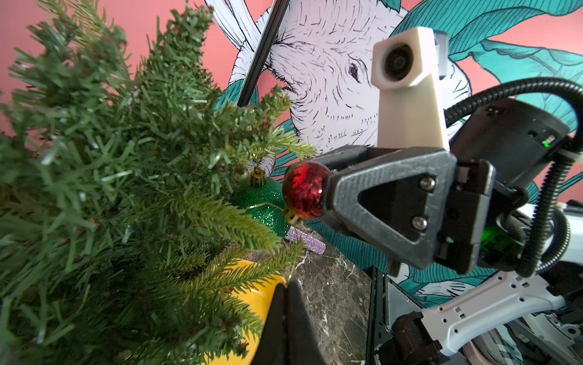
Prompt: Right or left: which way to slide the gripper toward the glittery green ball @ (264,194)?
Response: left

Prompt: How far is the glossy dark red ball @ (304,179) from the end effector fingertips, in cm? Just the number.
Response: 5.0

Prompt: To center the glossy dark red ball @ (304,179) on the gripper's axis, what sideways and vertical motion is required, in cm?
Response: 0.9 right, then 4.3 up

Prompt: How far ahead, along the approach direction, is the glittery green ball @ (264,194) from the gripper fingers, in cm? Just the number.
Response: 7.0

